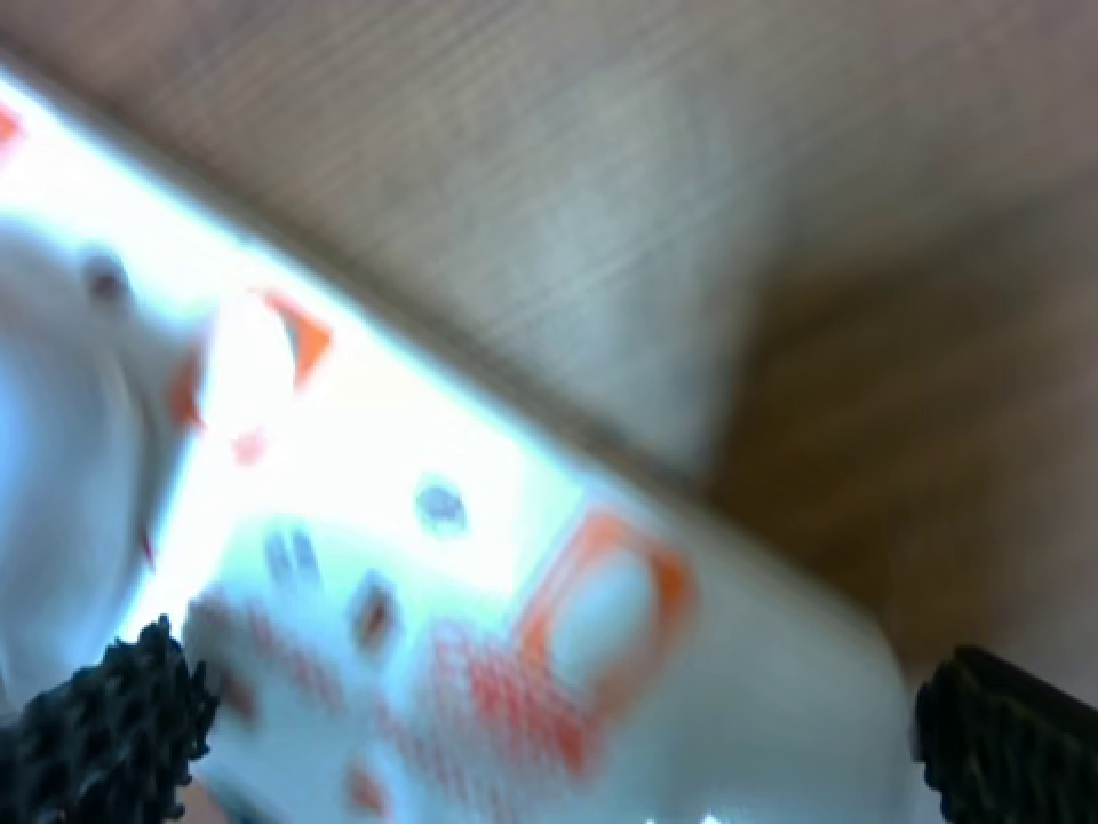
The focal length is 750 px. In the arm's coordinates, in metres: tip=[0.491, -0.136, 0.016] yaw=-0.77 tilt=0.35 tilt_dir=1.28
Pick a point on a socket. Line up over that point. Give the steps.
Socket: at (426, 527)
Going straight down, the gripper lands at: (578, 682)
Error right in the image ≈ -0.017 m
Error up in the image ≈ 0.021 m
Image right, in the arm's axes = (cos(yaw), sin(yaw)) = (cos(-0.77), sin(-0.77)) = (0.718, -0.696)
Image up, in the arm's axes = (-sin(yaw), cos(yaw)) = (0.696, 0.718)
Move = error right * image right + error up * image up = -0.017 * (0.718, -0.696) + 0.021 * (0.696, 0.718) = (0.002, 0.027) m
New position = tip + move = (0.491, -0.136) + (0.002, 0.027) = (0.493, -0.109) m
Distance to move = sqrt(0.002^2 + 0.027^2) = 0.027 m
Lined up to begin with (within 0.02 m)? 0.027 >= 0.02, so no
